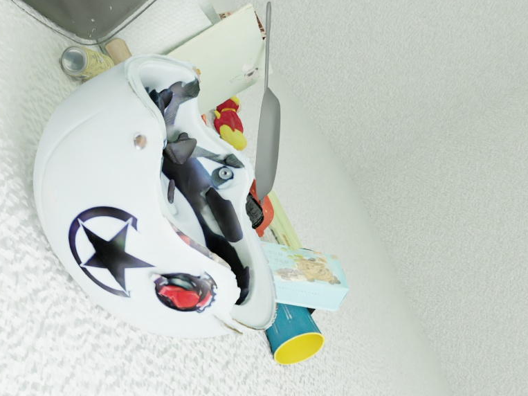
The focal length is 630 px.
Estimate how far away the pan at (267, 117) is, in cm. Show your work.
Edges: (271, 2), (258, 200)
Actual size ≈ 33.4 cm
Size in the image = √((271 − 258)² + (200 − 2)²) = 198 px
Distance = focal length × actual size ÷ size in the image = 630 × 33.4 ÷ 198 = 106.3 cm
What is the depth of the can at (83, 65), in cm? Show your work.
Edges: (64, 50), (112, 67)
Actual size ≈ 6.5 cm
Size in the image = √((112 − 64)² + (67 − 50)²) = 51 px
Distance = focal length × actual size ÷ size in the image = 630 × 6.5 ÷ 51 = 80.3 cm
